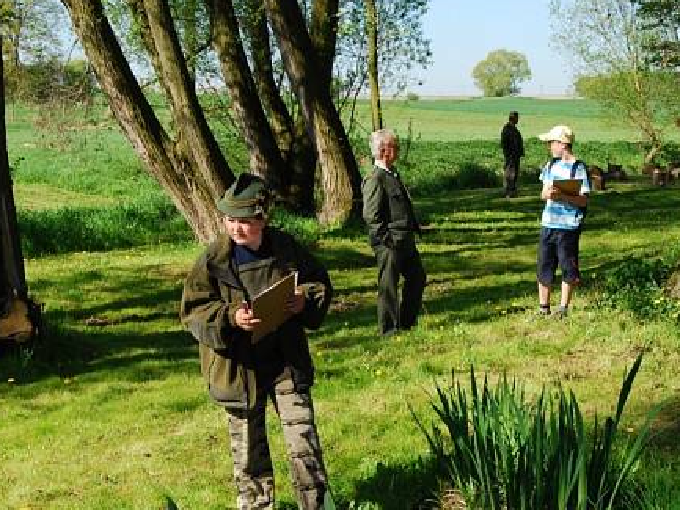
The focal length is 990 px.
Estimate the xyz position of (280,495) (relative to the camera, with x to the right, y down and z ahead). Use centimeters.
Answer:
(-34, 137, 562)

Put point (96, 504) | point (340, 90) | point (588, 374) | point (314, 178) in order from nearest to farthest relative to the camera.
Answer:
point (96, 504), point (588, 374), point (314, 178), point (340, 90)

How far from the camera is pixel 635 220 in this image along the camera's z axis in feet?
59.5

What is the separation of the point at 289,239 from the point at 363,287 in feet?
26.2

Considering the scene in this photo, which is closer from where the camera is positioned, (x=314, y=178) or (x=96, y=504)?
(x=96, y=504)

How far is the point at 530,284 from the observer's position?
40.1ft

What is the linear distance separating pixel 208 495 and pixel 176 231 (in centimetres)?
1395

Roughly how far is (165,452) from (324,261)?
25.9ft

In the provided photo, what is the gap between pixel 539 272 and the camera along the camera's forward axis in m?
9.38

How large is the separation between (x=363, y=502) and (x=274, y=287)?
144 cm

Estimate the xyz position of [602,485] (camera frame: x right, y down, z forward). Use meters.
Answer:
(1.10, 0.97, 4.09)

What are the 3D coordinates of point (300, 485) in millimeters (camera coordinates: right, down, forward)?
(-191, 1126, 4807)

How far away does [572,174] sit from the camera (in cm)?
897

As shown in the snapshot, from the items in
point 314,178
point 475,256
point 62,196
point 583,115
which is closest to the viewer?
point 475,256

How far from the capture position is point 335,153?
53.3 ft

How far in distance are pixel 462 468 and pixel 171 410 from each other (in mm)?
3882

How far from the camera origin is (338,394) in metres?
7.71

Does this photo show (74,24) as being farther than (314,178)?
No

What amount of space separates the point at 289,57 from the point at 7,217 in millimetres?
6878

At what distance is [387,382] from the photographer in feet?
25.9

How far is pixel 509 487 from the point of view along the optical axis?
4273 millimetres

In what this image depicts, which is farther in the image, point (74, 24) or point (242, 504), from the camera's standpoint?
point (74, 24)

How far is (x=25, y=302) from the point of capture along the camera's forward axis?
994 centimetres
